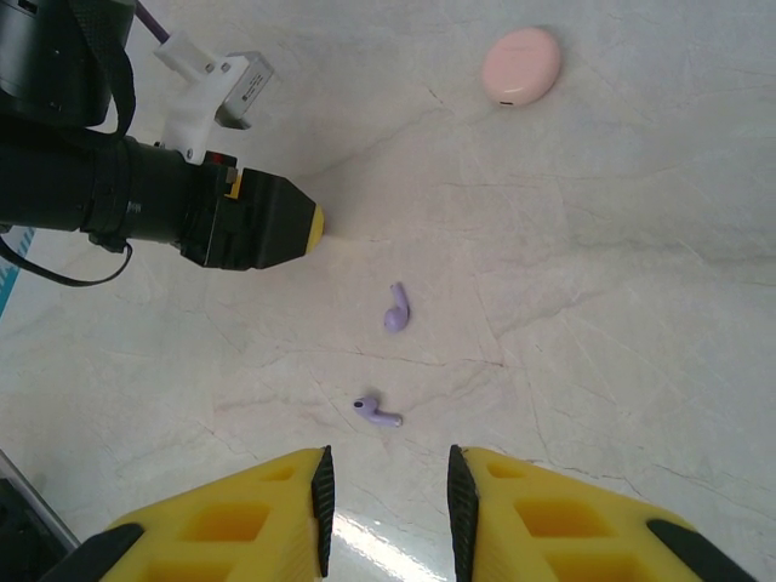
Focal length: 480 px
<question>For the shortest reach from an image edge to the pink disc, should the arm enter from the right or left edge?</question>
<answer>right</answer>
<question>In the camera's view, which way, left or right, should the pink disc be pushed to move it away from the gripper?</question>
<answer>right</answer>
